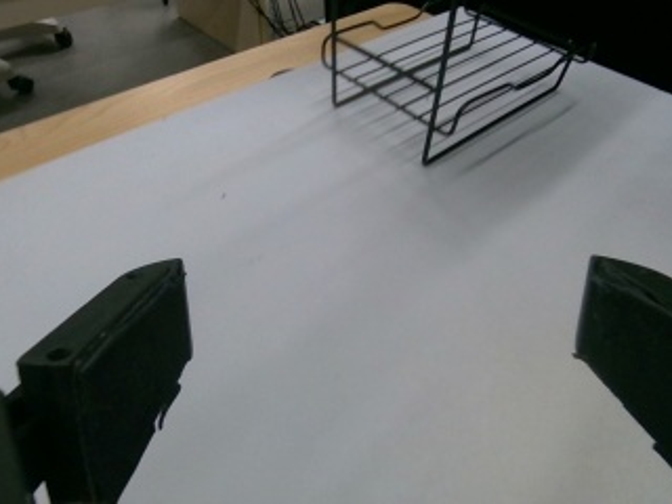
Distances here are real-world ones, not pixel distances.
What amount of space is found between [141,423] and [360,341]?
18.0 centimetres

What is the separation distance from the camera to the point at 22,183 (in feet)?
1.052

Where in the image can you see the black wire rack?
[448,72]

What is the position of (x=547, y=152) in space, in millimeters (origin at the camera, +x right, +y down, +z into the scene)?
(173, -82, 372)

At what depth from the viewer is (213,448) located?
20.9 cm

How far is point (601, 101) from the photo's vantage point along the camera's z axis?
0.428 m

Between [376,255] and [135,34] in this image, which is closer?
[376,255]

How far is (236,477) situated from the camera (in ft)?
0.659

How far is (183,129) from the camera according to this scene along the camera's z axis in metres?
0.372

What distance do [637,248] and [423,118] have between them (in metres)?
0.192

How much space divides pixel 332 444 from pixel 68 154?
0.291 meters

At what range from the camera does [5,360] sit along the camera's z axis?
233 millimetres

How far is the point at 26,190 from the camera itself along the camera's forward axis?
1.039 ft

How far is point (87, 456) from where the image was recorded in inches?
2.45

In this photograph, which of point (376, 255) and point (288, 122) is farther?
point (288, 122)

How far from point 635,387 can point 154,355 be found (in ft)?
0.276

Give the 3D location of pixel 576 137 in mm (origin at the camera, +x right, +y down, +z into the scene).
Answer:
(205, -98, 387)

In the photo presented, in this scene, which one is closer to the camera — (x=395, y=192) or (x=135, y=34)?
(x=395, y=192)
